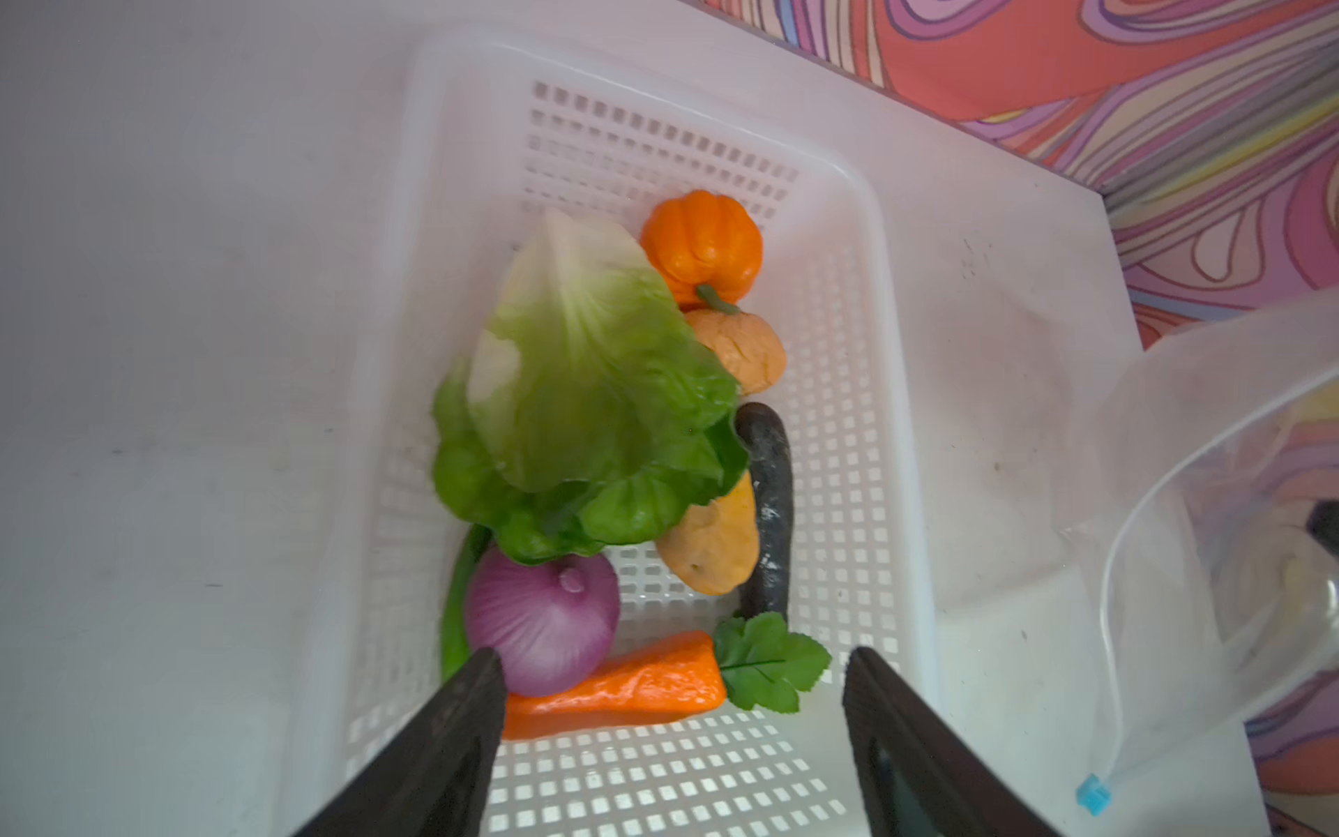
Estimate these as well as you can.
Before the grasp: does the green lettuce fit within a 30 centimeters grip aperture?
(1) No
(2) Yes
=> 2
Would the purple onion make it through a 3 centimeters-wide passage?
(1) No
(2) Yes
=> 1
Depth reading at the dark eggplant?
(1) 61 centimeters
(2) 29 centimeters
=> 2
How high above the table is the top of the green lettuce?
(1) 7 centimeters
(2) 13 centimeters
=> 2
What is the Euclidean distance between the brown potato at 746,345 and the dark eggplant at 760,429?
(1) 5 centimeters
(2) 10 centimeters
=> 1
